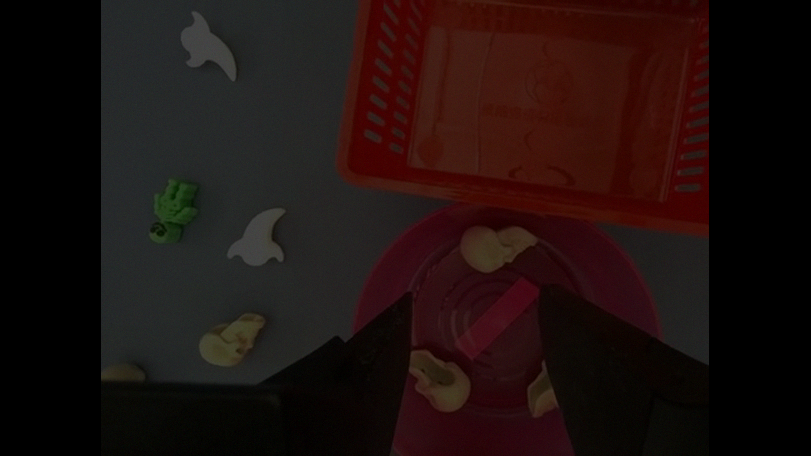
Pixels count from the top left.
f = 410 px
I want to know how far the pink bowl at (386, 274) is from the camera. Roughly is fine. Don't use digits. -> one hundred seventy-three millimetres
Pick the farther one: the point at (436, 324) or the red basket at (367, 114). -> the point at (436, 324)
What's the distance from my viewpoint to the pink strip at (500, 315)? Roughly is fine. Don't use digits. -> one hundred ninety-seven millimetres
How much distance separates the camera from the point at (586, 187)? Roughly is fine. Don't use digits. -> one hundred eighty-eight millimetres
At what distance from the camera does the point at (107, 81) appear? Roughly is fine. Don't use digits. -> two hundred thirty-five millimetres
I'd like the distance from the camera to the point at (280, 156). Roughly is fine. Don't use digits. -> two hundred eighteen millimetres
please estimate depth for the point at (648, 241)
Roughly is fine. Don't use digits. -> one hundred eighty-five millimetres
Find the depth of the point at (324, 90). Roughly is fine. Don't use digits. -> two hundred twelve millimetres
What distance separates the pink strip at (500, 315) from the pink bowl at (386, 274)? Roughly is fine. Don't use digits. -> sixty-three millimetres
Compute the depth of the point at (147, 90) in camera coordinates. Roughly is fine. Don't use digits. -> two hundred thirty millimetres
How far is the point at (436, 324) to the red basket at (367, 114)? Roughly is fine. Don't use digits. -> one hundred five millimetres
